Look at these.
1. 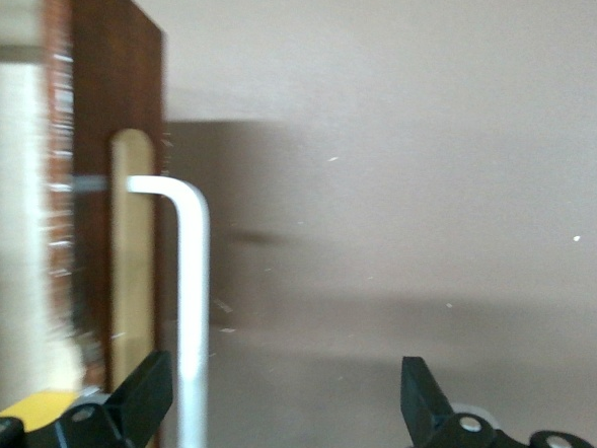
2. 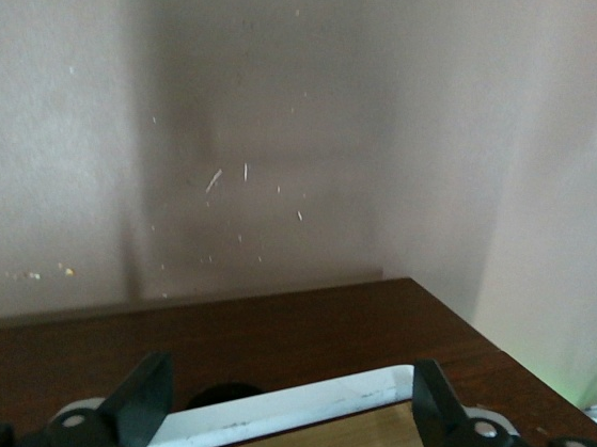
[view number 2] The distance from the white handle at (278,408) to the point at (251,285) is 14.0cm.
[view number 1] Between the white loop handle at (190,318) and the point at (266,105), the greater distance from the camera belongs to the point at (266,105).
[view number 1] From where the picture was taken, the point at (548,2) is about 28.2cm away.
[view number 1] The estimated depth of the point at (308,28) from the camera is 30.7cm.
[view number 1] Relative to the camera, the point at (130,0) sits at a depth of 19.2cm.
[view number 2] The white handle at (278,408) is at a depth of 16.5cm.
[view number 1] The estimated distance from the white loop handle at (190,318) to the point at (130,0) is 15.7cm.
